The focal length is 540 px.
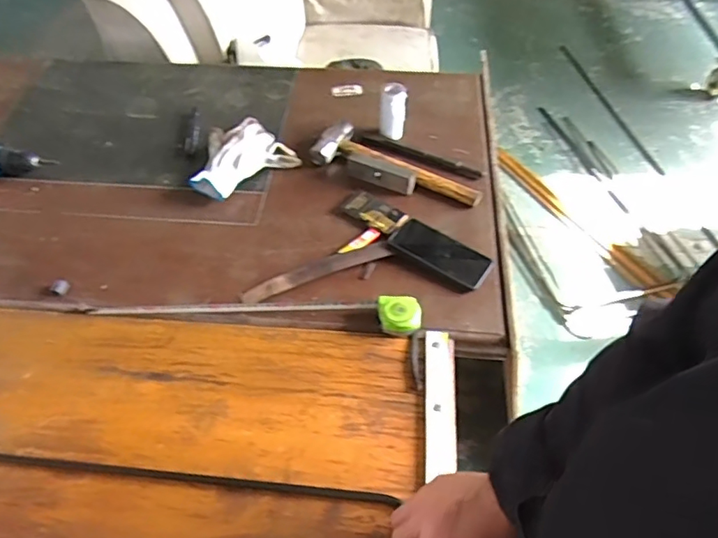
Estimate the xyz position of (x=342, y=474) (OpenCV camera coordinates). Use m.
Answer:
(-0.021, 0.253, 0.661)

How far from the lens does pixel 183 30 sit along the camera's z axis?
4.722 ft

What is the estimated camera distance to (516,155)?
7.052 feet

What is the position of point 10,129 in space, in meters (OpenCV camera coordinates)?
(-0.701, -0.281, 1.083)

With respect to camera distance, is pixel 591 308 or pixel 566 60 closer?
pixel 591 308

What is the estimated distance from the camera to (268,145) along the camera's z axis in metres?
0.994

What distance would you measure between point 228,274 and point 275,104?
0.462 metres

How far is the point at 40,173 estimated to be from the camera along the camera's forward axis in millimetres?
993

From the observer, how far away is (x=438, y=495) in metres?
0.559

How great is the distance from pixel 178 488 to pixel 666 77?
8.774 feet

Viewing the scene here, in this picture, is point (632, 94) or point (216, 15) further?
point (632, 94)

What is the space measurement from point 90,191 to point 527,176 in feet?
5.243

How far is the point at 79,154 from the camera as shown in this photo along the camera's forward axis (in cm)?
104.2

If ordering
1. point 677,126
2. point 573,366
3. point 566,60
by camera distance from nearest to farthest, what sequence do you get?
point 573,366
point 677,126
point 566,60

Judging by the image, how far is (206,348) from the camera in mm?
765

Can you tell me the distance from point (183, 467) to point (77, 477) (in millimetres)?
128

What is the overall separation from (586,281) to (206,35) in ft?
4.447

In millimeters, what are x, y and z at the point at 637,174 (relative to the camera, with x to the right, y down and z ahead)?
(1080, -366, 2122)

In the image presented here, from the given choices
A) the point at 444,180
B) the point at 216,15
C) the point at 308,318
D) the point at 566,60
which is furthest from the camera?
the point at 566,60

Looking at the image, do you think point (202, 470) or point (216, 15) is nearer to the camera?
point (202, 470)

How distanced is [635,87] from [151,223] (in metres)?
2.303

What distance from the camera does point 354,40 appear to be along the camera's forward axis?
2077 millimetres

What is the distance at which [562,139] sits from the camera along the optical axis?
7.293ft
